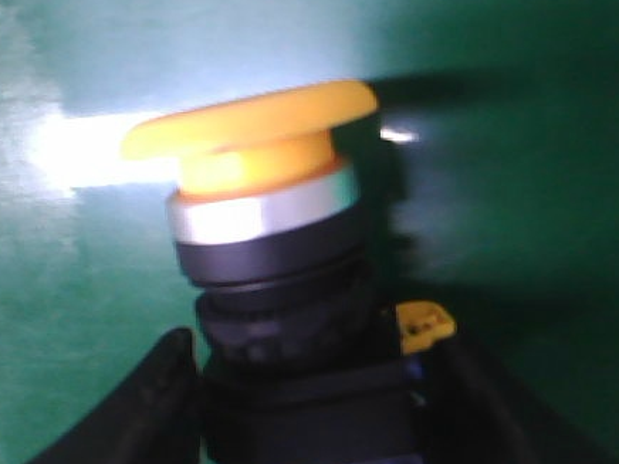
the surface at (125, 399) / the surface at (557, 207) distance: 8 centimetres
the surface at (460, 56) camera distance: 13 centimetres
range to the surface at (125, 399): 10 centimetres
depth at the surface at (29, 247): 15 centimetres
